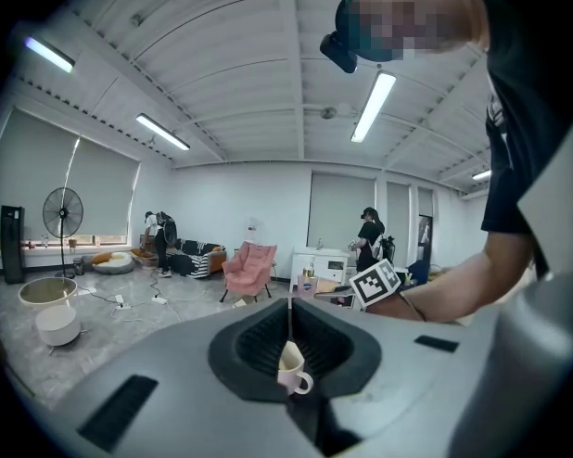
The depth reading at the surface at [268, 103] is 1.58 meters.
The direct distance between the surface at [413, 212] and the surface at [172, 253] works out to 5.79 meters.
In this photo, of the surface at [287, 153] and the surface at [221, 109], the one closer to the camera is the surface at [221, 109].
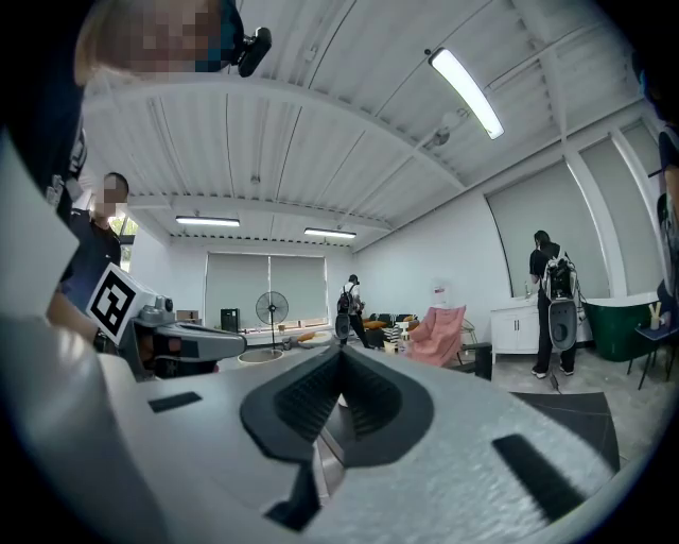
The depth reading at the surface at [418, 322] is 3.18 meters.
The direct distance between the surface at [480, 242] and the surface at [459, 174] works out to 1.20 meters.
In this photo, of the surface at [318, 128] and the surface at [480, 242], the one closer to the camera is the surface at [318, 128].
